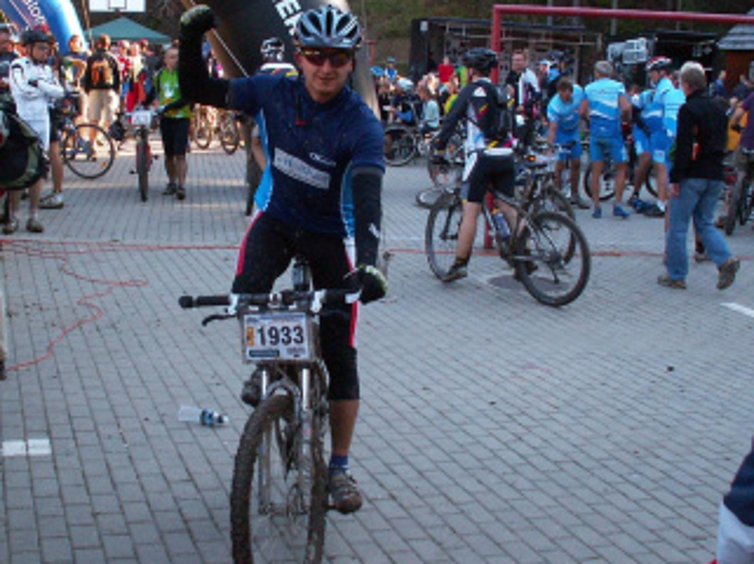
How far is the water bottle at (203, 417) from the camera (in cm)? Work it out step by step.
Endpoints: (178, 412), (228, 421)
Real span: about 26.8 cm
Span in the image = sqrt((228 - 178)^2 + (421 - 412)^2) = 51 px
Focal length: about 1140 px
Distance from the camera = focal length * real span / span in the image = 1140 * 26.8 / 51 = 599.1 cm
